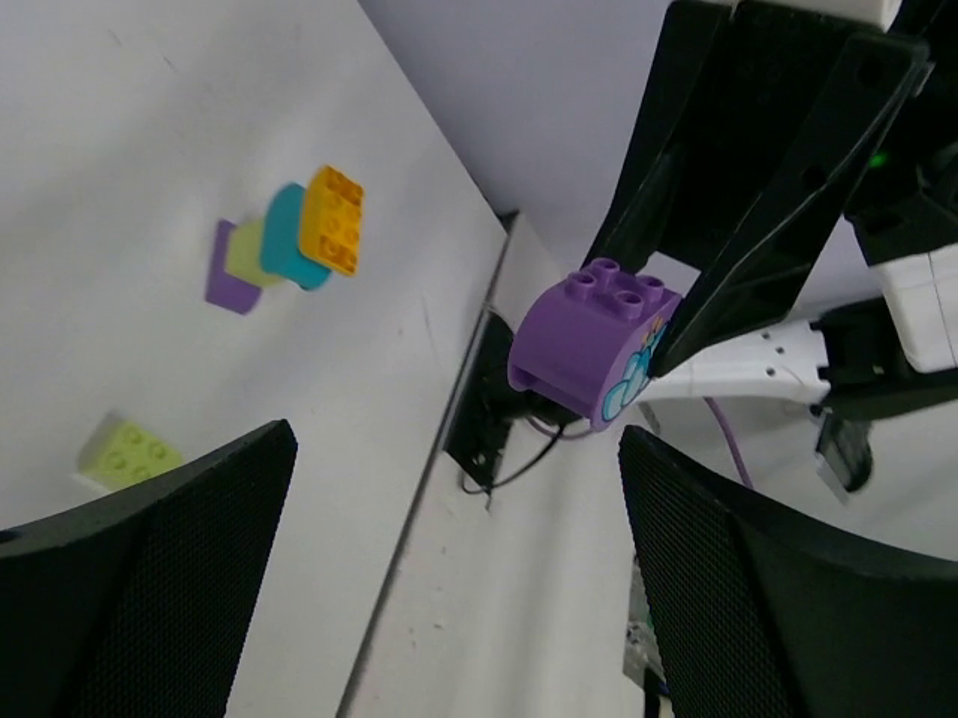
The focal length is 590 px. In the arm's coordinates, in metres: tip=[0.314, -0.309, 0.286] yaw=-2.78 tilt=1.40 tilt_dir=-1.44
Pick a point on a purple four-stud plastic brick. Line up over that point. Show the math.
Purple four-stud plastic brick: at (587, 337)
Spot straight below the gripper: (43, 514)
Error right in the picture ≈ 0.025 m
Error up in the picture ≈ 0.030 m
Picture right, in the arm's axes = (cos(yaw), sin(yaw)) = (cos(-2.78), sin(-2.78)) = (-0.935, -0.354)
Picture up, in the arm's axes = (-sin(yaw), cos(yaw)) = (0.354, -0.935)
Move = error right × picture right + error up × picture up = 0.025 × (-0.935, -0.354) + 0.030 × (0.354, -0.935) = (-0.013, -0.037) m
Goal = tip + move = (0.314, -0.309) + (-0.013, -0.037) = (0.301, -0.346) m
Length of the move = √((-0.013)² + (-0.037)²) = 0.039 m
Lined up already (within 0.02 m)? 0.039 ≥ 0.02, so no
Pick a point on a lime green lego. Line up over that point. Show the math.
Lime green lego: at (244, 268)
Spot straight below the gripper: (43, 514)
Error right in the picture ≈ 0.061 m
Error up in the picture ≈ 0.167 m
Picture right, in the arm's axes = (cos(yaw), sin(yaw)) = (cos(-2.78), sin(-2.78)) = (-0.935, -0.354)
Picture up, in the arm's axes = (-sin(yaw), cos(yaw)) = (0.354, -0.935)
Move = error right × picture right + error up × picture up = 0.061 × (-0.935, -0.354) + 0.167 × (0.354, -0.935) = (0.002, -0.178) m
Goal = tip + move = (0.314, -0.309) + (0.002, -0.178) = (0.316, -0.487) m
Length of the move = √(0.002² + (-0.178)²) = 0.178 m
Lined up already (within 0.02 m)? 0.178 ≥ 0.02, so no
